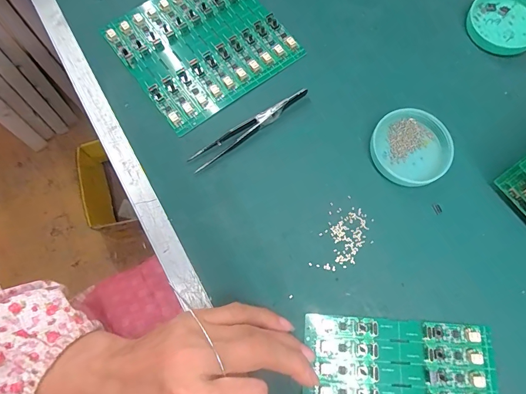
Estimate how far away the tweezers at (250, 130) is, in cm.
29.8
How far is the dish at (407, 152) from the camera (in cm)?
29.4
